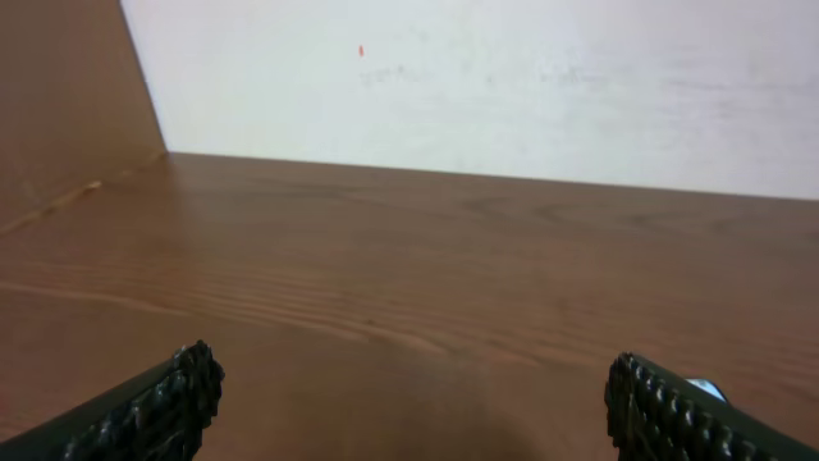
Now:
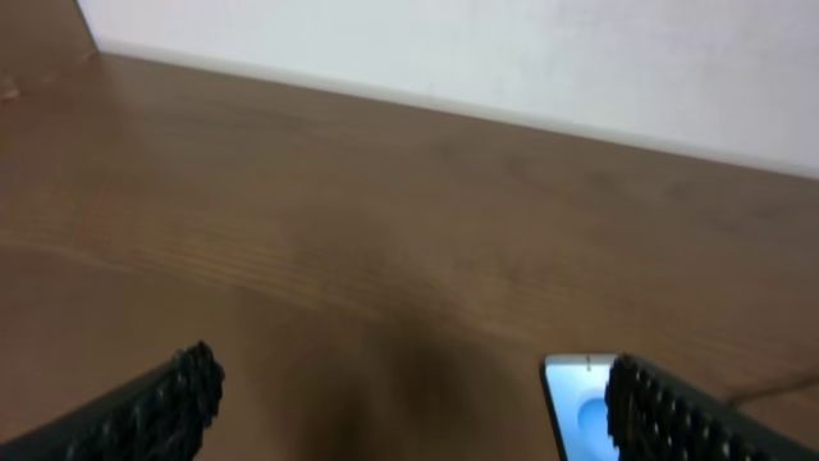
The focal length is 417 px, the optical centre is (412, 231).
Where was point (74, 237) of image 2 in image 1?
[135, 288]
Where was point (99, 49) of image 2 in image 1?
[168, 149]
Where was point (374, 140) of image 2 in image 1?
[409, 200]
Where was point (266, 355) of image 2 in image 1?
[313, 382]
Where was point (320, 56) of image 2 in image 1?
[356, 137]
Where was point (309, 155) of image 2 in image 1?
[349, 215]
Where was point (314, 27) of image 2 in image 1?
[351, 112]
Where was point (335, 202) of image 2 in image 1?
[376, 250]
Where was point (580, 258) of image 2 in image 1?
[627, 285]
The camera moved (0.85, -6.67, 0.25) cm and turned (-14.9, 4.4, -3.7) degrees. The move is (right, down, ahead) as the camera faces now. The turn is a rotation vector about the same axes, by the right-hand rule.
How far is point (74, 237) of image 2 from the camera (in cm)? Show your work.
Same point in image 1: (135, 288)
Lens distortion: small
Without the rotation = (135, 288) rotated by (14.9, -4.4, 3.7) degrees = (85, 159)
Disparity in y = 159 − 237 = -78 px
Pixels from centre = 159 − 231 = -72 px
Depth = (focal length × move down − pixels from centre × move ahead) ÷ disparity = (417 × (-6.67) − (-72) × 0.25) ÷ (-78) = (-2781.39 − (-18)) ÷ (-78) = -2763.39 ÷ (-78) = 35.4 cm
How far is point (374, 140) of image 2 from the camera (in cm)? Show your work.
Same point in image 1: (409, 200)
Lens distortion: small
Without the rotation = (409, 200) rotated by (14.9, -4.4, 3.7) degrees = (381, 85)
Disparity in y = 85 − 140 = -55 px
Pixels from centre = 85 − 231 = -146 px
Depth = (focal length × move down − pixels from centre × move ahead) ÷ disparity = (417 × (-6.67) − (-146) × 0.25) ÷ (-55) = (-2781.39 − (-36.5)) ÷ (-55) = -2744.89 ÷ (-55) = 49.9 cm
